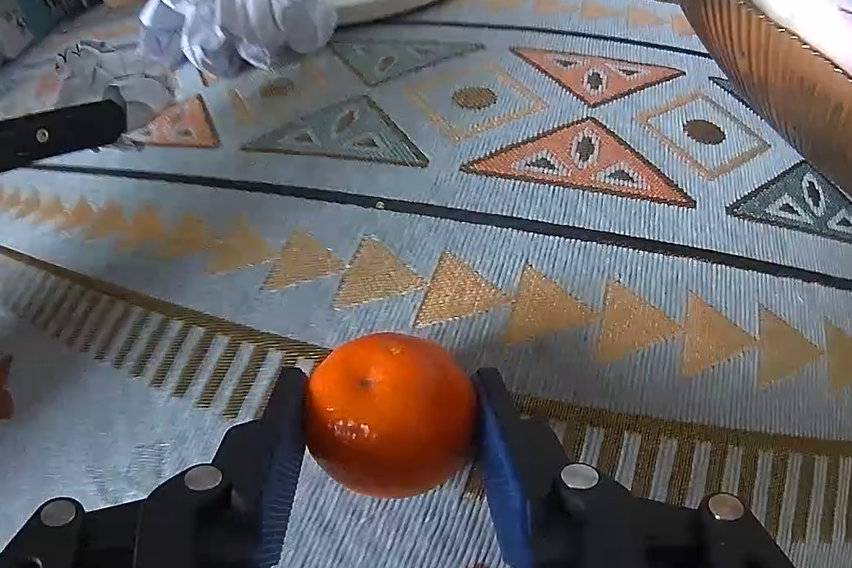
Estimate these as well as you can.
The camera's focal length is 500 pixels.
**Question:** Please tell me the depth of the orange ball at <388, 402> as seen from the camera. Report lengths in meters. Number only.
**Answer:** 0.10

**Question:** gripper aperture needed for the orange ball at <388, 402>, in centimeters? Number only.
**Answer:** 4

